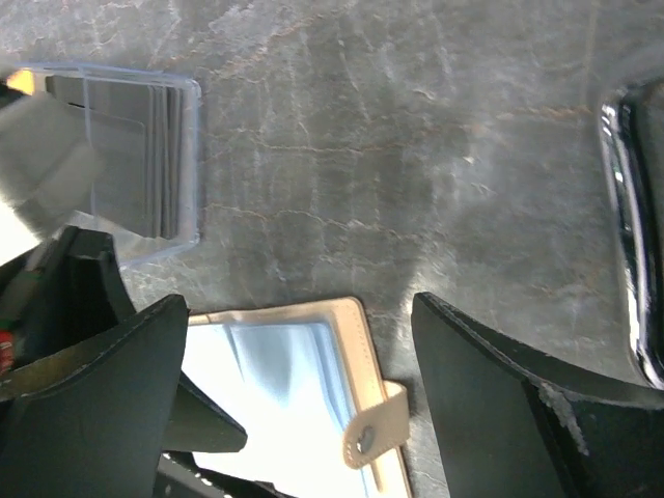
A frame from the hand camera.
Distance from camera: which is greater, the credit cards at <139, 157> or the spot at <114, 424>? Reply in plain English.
Comparing how far the credit cards at <139, 157> and the spot at <114, 424> are from the camera, the farther is the credit cards at <139, 157>.

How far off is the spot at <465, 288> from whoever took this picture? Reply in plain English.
Relative to the camera, the spot at <465, 288> sits at a depth of 17.6 cm.

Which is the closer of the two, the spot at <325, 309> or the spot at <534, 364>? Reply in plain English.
Looking at the spot at <325, 309> and the spot at <534, 364>, the camera sits closer to the spot at <534, 364>.

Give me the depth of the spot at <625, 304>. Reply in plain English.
From the viewpoint of this photo, the spot at <625, 304> is 15.0 cm away.

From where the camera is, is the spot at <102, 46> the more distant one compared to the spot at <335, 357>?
Yes.

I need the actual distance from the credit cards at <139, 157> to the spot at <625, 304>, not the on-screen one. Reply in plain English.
Measured point to point, the credit cards at <139, 157> and the spot at <625, 304> are 24.9 cm apart.

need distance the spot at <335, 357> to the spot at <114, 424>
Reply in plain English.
The distance from the spot at <335, 357> to the spot at <114, 424> is 13.3 cm.

